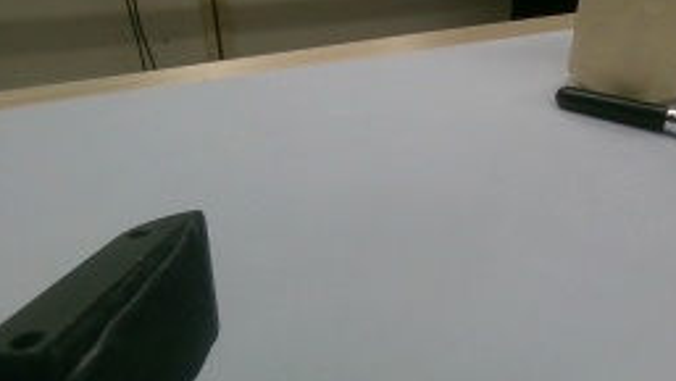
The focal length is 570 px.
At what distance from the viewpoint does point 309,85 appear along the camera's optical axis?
438 millimetres

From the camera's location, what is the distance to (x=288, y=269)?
26.1 cm

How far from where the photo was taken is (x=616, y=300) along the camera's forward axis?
23.5 centimetres

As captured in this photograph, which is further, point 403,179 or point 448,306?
point 403,179

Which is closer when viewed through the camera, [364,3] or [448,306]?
[448,306]

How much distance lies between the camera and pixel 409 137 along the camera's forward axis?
1.199ft

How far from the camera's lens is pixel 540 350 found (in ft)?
0.704

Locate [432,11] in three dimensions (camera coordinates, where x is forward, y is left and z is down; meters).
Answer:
(1.779, -0.301, -0.564)

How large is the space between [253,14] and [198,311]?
157.9 centimetres

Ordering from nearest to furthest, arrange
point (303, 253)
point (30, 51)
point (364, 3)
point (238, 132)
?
1. point (303, 253)
2. point (238, 132)
3. point (30, 51)
4. point (364, 3)

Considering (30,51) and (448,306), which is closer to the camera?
(448,306)

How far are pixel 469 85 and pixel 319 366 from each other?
289 mm

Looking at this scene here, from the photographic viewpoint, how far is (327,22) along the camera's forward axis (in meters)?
1.666

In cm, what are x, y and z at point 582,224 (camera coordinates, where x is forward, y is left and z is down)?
(28.2, -12.7, 1.8)

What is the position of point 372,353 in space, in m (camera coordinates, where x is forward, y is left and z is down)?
(0.218, -0.014, 0.062)

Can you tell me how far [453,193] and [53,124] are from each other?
0.837ft

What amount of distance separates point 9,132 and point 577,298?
343mm

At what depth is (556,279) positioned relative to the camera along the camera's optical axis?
0.812ft

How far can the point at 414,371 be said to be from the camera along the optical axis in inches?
8.25

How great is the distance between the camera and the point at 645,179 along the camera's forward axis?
1.038 feet

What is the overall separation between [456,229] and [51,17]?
1.339 meters

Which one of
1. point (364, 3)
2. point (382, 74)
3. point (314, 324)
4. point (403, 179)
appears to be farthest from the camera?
point (364, 3)
